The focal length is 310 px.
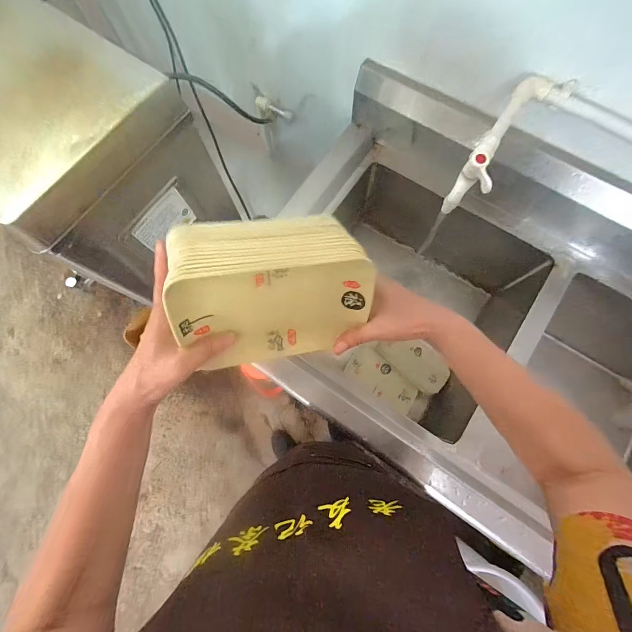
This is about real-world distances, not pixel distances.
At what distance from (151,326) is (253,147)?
112.3cm

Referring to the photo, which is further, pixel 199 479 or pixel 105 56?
pixel 199 479

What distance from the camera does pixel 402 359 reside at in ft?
2.72

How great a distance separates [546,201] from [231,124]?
3.414ft

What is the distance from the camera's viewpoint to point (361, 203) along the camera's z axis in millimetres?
827

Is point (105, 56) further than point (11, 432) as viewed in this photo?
No

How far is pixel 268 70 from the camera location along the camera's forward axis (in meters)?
0.81

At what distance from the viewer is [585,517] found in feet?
0.74

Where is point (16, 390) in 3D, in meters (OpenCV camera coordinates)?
(-1.342, 0.333, 1.369)

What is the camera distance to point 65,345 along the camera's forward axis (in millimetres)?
1403

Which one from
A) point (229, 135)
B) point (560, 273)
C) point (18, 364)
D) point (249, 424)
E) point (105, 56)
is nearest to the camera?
point (105, 56)

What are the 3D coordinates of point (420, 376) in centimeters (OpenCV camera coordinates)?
(27.9, 16.0, 81.2)

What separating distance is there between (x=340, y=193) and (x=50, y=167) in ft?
1.62

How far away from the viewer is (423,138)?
0.65 m

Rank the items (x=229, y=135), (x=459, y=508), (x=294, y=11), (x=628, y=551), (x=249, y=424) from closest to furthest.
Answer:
(x=628, y=551) < (x=459, y=508) < (x=294, y=11) < (x=229, y=135) < (x=249, y=424)

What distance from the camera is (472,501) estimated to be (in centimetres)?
52.0

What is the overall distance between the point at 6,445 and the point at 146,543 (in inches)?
29.11

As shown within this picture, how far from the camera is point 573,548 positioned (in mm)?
218

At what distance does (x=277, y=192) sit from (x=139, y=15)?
80.4 centimetres

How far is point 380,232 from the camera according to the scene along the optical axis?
84.7 centimetres

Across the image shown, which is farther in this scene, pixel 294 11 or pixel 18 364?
pixel 18 364

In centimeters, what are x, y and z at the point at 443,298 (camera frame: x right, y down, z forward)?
(34.2, -4.6, 82.1)

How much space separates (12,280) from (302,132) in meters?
1.58
